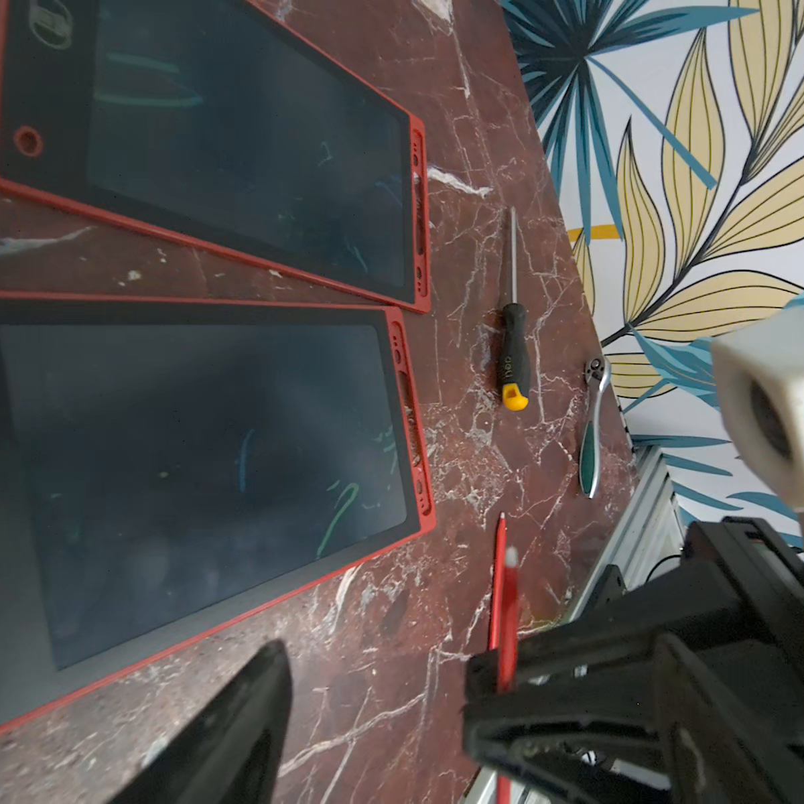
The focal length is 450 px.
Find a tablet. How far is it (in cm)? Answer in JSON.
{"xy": [146, 461], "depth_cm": 19.3}
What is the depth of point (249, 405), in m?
0.23
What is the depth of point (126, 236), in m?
0.20
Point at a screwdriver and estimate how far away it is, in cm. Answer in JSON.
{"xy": [512, 364], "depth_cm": 37.4}
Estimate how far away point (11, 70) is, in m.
0.18
